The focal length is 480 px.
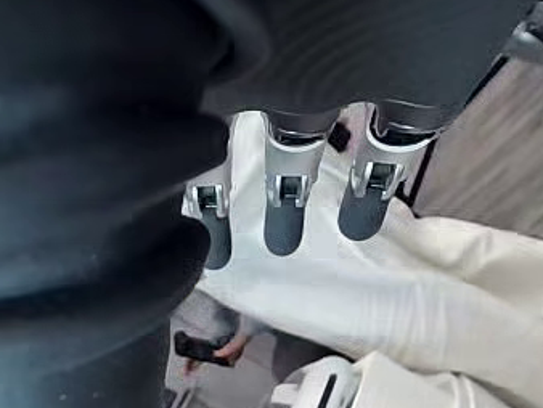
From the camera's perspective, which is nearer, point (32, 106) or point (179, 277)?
point (32, 106)

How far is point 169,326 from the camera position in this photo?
0.07m

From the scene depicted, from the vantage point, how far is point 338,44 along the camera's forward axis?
0.246ft

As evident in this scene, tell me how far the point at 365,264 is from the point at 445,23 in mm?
665

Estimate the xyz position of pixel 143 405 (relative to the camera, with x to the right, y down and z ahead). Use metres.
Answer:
(-0.021, 0.033, 0.074)

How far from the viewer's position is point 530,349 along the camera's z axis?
72.3 cm

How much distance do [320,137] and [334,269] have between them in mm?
572

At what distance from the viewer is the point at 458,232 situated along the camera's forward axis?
80.5cm

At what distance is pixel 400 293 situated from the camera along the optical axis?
70.9 centimetres

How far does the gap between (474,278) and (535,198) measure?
2.498 ft

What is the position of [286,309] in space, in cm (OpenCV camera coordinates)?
(2.4, 15.7, 70.9)

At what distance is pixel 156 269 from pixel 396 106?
0.245 feet

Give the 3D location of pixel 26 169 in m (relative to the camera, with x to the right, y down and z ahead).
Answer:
(-0.024, -0.003, 0.046)

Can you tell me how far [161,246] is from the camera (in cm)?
6.4

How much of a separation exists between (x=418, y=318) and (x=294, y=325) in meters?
0.17

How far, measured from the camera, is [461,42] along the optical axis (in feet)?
0.26

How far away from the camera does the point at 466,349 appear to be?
703 millimetres

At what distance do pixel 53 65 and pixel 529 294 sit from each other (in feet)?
2.95

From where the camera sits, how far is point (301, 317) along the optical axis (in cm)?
70.6
